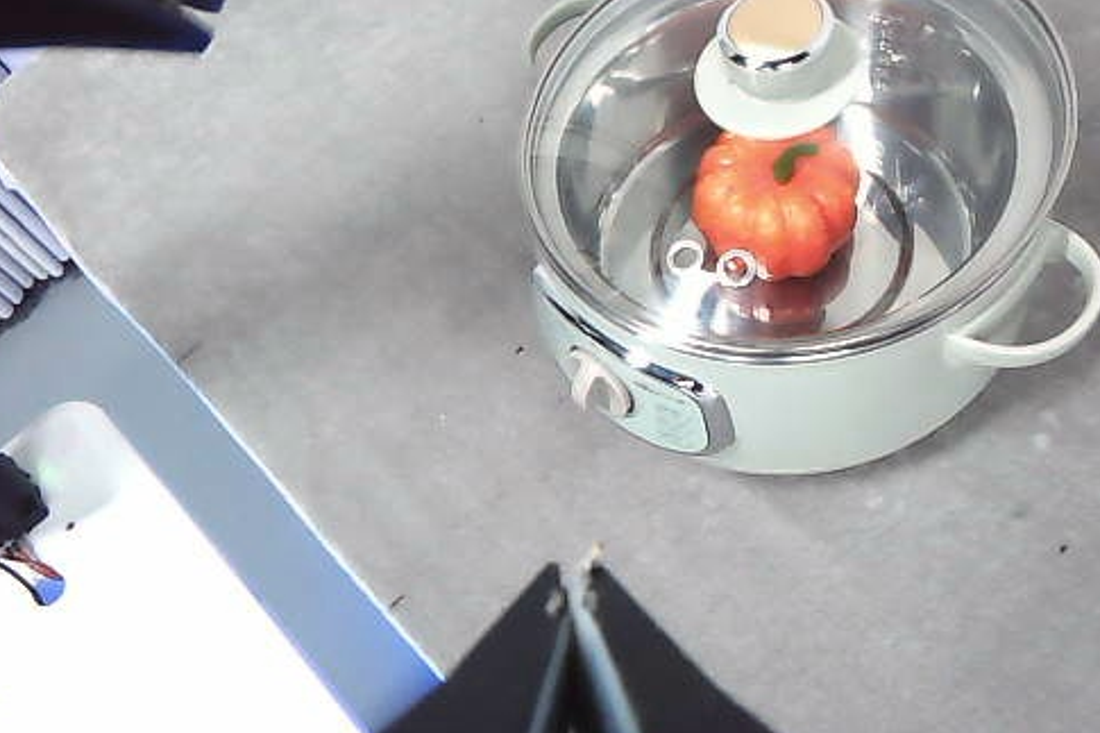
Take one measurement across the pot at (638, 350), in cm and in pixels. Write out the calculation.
Physical size ≈ 22.4 cm
Edge pixels: (536, 240), (1069, 155)
Size in the image = √((1069 - 536)² + (240 - 155)²) = 540 px
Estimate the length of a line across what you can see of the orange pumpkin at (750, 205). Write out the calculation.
Physical size ≈ 7.6 cm
Edge pixels: (692, 208), (853, 200)
Size in the image = √((853 - 692)² + (208 - 200)²) = 161 px
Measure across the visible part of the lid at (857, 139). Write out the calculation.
Physical size ≈ 23.6 cm
Edge pixels: (525, 139), (1071, 139)
Size in the image = 1071 - 525 = 546 px
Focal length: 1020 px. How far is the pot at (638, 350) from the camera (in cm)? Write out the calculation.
Distance = focal length · physical size / size in the image = 1020 · 22.4 / 540 = 42.3 cm
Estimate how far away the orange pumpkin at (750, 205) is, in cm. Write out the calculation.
Distance = focal length · physical size / size in the image = 1020 · 7.6 / 161 = 48.1 cm
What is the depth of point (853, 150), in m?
0.543
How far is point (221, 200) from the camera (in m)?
0.684
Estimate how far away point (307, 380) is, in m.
0.605
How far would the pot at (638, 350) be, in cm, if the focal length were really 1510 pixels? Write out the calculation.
Distance = focal length · physical size / size in the image = 1510 · 22.4 / 540 = 62.6 cm
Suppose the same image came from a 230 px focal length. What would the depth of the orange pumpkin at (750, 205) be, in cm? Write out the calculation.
Distance = focal length · physical size / size in the image = 230 · 7.6 / 161 = 10.9 cm
